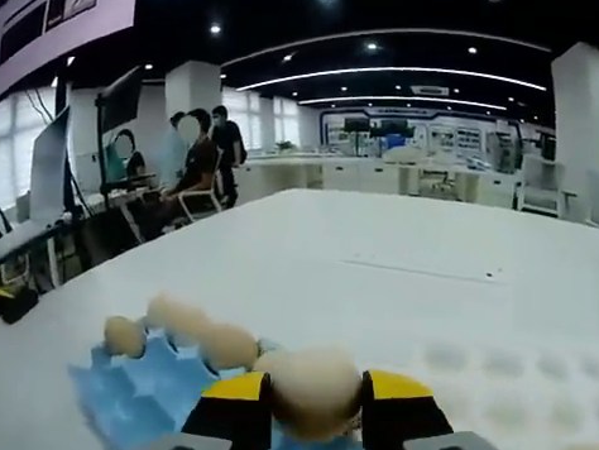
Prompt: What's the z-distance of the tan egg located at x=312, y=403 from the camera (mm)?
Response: 83mm.

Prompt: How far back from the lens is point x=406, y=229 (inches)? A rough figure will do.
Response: 22in.

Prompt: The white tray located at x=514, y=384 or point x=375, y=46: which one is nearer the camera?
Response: The white tray located at x=514, y=384.

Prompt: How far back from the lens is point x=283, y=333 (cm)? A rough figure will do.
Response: 26cm.

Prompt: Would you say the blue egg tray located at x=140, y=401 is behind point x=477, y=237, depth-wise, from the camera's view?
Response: No.

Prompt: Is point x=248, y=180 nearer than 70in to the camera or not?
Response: No.

